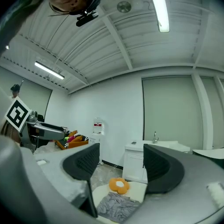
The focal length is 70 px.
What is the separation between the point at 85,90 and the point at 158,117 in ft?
9.45

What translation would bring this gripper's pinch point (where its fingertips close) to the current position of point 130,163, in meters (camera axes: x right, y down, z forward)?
(0.266, 0.757, 0.746)

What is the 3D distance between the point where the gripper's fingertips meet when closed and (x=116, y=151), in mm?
1683

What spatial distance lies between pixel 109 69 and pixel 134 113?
62.62 inches

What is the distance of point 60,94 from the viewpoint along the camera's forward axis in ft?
10.20

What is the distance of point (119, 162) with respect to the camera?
137.9cm

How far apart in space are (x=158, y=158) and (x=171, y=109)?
68.10 inches

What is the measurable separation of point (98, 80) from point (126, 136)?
205.6 cm

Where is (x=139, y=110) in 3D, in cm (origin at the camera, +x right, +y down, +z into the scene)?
(64.2, -2.7, 146.9)

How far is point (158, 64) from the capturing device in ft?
4.01

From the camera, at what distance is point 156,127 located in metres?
1.27

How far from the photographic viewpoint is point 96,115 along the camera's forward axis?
82.84 inches

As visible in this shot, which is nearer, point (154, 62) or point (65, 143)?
point (154, 62)

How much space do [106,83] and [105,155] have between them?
2265 mm

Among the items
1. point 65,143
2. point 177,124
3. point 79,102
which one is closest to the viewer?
point 177,124

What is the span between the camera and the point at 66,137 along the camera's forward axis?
2.02 metres

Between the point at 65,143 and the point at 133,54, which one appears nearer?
the point at 133,54

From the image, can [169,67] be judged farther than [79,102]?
No

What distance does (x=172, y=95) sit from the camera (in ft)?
3.94

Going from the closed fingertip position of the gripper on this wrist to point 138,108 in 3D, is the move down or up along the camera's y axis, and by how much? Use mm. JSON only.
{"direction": "up", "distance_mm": 134}

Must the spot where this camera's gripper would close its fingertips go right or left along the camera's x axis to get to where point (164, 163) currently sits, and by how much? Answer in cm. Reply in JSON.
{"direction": "right", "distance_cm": 3.8}

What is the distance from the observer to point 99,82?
241.8cm

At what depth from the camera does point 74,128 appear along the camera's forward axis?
2575mm

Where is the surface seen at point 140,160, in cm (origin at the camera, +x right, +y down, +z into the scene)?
(40.8, 73.1, 78.9)

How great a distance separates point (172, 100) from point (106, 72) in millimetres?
2138

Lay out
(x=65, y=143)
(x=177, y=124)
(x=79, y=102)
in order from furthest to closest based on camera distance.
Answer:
(x=79, y=102)
(x=65, y=143)
(x=177, y=124)

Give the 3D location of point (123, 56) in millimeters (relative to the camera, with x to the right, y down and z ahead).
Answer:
(246, -1310, 1261)
